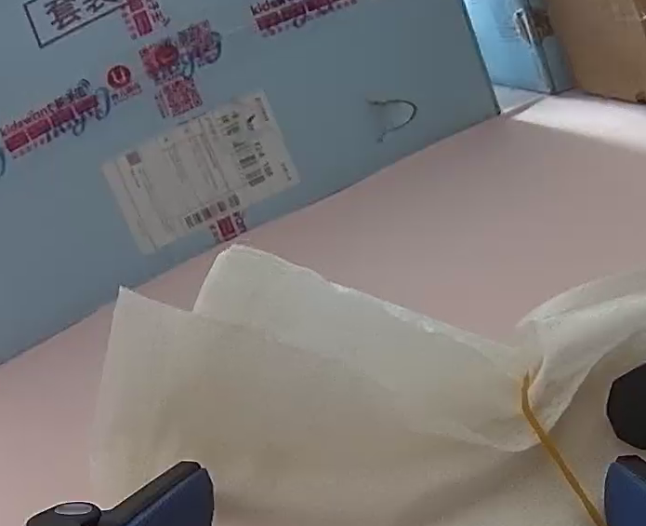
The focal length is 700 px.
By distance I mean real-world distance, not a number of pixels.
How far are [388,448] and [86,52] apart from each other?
1.336 feet

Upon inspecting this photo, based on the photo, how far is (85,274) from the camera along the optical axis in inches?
19.40

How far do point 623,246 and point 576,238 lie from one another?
0.087 ft

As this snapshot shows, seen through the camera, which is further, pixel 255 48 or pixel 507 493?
pixel 255 48

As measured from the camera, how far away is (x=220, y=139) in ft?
1.615

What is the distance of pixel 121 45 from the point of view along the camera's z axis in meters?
0.461

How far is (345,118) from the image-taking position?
1.662ft

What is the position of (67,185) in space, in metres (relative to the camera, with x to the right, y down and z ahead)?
(-0.185, -0.056, 0.475)

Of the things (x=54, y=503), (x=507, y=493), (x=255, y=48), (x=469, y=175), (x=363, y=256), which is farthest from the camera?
(x=255, y=48)

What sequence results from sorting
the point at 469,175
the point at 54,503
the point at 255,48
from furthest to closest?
1. the point at 255,48
2. the point at 469,175
3. the point at 54,503

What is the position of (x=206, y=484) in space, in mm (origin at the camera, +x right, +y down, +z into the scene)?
(-24, 43, 131)

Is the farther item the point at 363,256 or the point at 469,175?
the point at 469,175

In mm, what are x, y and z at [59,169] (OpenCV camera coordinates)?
(-190, -68, 471)

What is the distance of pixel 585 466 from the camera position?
0.456 ft

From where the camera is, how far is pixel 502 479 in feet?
0.466

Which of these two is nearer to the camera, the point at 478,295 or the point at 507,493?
the point at 507,493

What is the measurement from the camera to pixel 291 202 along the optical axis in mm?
514

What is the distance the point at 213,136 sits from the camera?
0.491 metres

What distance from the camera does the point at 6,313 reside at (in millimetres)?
484

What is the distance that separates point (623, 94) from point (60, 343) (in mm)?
435

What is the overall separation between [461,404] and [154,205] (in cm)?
38.6

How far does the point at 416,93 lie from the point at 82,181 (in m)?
0.255

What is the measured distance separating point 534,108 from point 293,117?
191 mm
